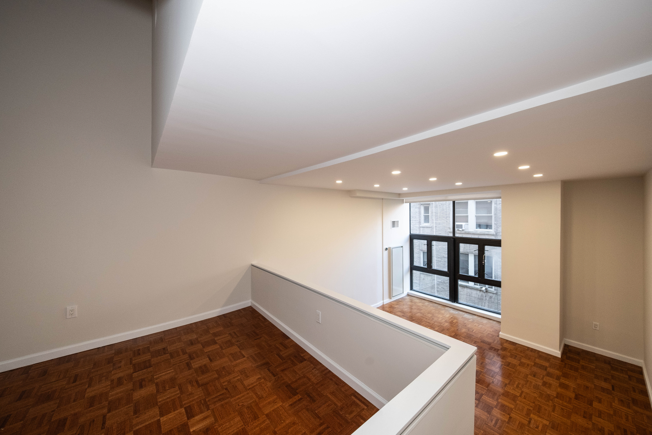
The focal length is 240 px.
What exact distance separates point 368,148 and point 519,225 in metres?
3.17

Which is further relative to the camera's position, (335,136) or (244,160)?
(244,160)

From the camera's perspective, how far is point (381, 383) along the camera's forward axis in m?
1.95

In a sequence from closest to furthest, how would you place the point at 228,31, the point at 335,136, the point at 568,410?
the point at 228,31
the point at 335,136
the point at 568,410

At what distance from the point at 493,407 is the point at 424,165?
2.51m

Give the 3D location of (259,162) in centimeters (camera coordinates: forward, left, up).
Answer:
(254, 72, 59)

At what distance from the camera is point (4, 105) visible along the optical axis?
2.28 m

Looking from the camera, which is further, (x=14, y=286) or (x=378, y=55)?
(x=14, y=286)

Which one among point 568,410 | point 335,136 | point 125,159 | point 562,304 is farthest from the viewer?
point 562,304

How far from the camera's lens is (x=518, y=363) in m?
3.11

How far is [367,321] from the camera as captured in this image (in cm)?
203

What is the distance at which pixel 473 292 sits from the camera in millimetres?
5430

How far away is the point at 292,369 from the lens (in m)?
2.39

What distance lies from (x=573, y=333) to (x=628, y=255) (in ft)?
4.37

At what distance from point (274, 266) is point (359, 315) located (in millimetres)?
2316

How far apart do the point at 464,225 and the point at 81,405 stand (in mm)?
6545

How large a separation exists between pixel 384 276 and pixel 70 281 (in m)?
5.48

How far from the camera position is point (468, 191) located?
4.31 m

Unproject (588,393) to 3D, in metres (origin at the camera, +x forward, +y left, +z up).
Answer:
(2.54, -2.82, -1.89)

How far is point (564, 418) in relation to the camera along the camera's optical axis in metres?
2.22

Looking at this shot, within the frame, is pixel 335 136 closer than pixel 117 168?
Yes

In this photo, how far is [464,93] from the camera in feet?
3.51

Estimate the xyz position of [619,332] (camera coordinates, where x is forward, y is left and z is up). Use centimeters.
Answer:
(319, -396, -156)
